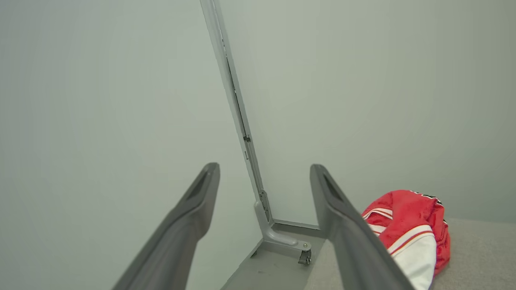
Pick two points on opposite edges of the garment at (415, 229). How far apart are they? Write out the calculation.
True size ≈ 16.1 cm
Endpoints: (389, 192), (443, 267)
Apparent size = sqrt((443 - 389)^2 + (267 - 192)^2) = 92 px
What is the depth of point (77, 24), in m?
0.46
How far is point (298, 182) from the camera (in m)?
0.92
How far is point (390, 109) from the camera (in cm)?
65.8
